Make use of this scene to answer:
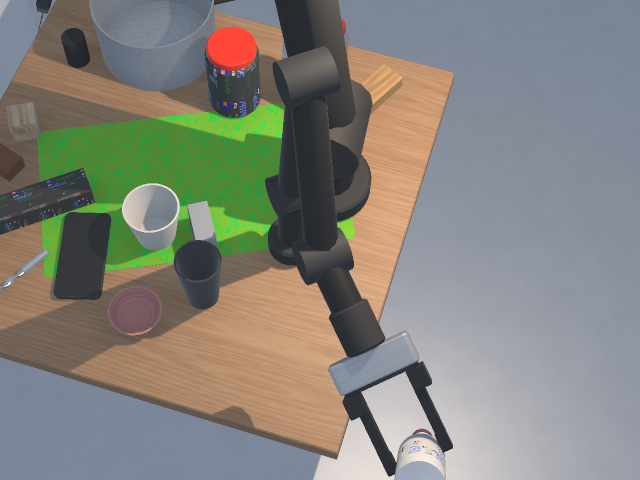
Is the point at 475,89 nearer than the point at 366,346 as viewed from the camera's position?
No

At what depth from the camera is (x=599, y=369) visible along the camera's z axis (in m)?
2.244

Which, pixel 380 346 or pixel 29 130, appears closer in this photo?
pixel 380 346

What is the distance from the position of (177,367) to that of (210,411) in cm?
8.4

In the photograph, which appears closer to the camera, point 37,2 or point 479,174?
point 37,2

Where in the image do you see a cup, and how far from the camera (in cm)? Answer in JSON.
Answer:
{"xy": [152, 215], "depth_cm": 169.3}

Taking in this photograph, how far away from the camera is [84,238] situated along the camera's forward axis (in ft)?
5.484

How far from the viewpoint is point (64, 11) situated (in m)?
1.898

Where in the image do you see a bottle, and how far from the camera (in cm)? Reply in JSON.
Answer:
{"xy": [420, 458], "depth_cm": 126.1}

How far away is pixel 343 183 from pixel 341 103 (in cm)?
19.9

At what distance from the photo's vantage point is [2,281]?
5.390 ft

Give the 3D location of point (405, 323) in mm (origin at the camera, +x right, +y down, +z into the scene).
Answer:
(179, 174, 2284)

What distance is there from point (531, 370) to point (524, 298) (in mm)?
164

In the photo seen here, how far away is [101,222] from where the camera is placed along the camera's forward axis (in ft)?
5.531

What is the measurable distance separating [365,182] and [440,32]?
107.3 cm

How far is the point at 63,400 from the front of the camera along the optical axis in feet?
7.167

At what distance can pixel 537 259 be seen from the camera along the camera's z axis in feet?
7.760

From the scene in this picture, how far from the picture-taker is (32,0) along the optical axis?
268.3cm

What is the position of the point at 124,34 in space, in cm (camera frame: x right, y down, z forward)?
(-33.5, -35.2, 187.2)
